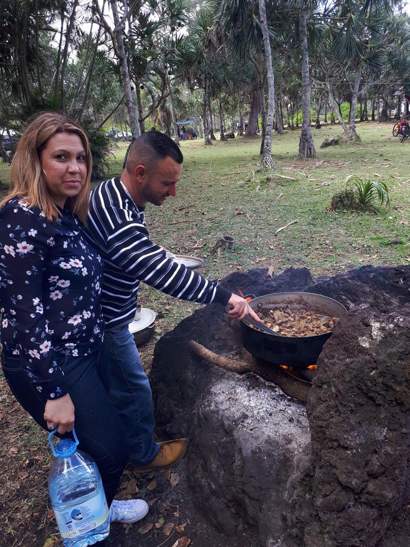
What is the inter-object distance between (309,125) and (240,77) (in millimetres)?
15548

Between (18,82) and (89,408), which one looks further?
(18,82)

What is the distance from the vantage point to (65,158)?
1569 millimetres

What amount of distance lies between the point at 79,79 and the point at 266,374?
13.8m

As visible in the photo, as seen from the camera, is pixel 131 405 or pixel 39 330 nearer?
pixel 39 330

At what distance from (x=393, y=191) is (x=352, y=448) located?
27.0 ft

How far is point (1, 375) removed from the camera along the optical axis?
379 cm

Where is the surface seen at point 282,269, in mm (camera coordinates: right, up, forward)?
(1065, 55, 5055)

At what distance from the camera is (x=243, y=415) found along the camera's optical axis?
7.34 ft

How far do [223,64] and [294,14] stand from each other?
12.1 meters

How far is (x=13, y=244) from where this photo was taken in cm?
136

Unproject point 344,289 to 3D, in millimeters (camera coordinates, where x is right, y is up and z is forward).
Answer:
(1149, -132, 3010)

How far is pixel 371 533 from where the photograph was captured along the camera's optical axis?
157 centimetres

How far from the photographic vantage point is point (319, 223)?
22.6ft

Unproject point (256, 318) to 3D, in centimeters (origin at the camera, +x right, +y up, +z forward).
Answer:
(31, -27, 221)

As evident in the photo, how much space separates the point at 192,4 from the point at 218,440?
33.9 metres

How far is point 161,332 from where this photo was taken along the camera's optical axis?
4219 millimetres

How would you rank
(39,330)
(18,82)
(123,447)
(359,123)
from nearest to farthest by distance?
1. (39,330)
2. (123,447)
3. (18,82)
4. (359,123)

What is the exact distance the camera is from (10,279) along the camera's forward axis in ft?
4.52

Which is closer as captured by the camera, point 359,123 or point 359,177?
point 359,177

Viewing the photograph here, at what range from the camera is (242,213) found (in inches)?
316

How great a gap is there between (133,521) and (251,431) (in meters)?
0.93

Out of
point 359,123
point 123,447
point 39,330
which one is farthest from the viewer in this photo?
point 359,123
